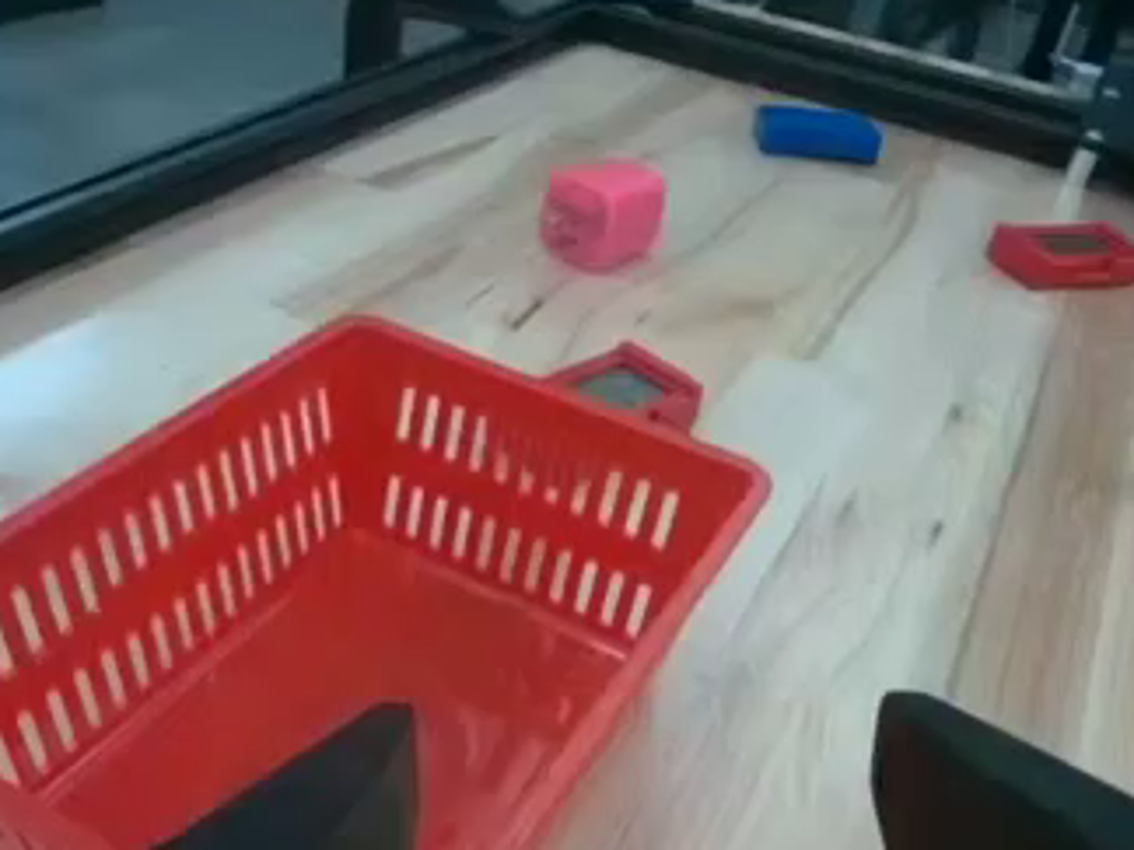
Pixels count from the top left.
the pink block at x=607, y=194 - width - 5.0 cm.
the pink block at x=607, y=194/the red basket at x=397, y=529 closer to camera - The red basket.
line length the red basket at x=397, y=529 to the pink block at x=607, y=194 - 20.1 cm.
